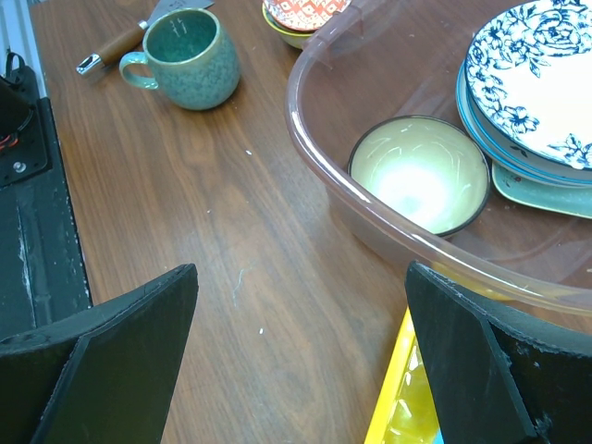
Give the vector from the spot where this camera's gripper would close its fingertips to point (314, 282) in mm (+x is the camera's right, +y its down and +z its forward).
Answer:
(14, 39, 229)

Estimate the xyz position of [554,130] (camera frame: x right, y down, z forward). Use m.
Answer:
(0.230, -0.088, 0.329)

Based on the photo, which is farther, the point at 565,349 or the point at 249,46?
the point at 249,46

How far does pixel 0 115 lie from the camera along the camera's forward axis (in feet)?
1.501

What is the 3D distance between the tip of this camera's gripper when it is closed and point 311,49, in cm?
20.6

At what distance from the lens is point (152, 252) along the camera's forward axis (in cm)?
41.2

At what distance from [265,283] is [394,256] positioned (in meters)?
0.136

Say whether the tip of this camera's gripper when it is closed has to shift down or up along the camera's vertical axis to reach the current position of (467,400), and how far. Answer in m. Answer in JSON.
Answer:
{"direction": "down", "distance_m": 0.027}

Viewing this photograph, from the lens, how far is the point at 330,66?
302 millimetres

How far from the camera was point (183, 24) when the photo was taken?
443 mm

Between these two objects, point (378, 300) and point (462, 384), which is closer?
point (462, 384)

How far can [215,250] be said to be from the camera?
404mm

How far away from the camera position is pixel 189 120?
1.561 feet

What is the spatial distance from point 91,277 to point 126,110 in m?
0.234

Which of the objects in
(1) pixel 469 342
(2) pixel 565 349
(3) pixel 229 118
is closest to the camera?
(2) pixel 565 349

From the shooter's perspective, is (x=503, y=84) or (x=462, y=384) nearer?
(x=462, y=384)

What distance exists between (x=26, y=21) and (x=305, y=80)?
59.5 centimetres

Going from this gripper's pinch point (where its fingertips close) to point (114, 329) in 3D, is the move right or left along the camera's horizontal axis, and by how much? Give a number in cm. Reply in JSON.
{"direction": "left", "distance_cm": 4.3}

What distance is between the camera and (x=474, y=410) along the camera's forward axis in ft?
0.296

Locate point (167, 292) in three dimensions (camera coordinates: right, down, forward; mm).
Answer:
(-44, 21, 118)

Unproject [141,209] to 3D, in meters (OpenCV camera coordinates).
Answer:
(-0.195, -0.022, 0.435)

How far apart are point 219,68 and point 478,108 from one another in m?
0.286

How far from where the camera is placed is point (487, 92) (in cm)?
35.1

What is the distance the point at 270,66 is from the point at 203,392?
0.410 metres

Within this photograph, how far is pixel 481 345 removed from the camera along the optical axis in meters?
0.086

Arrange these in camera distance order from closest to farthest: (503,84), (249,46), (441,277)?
(441,277) → (503,84) → (249,46)

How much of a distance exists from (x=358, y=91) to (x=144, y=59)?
263 mm
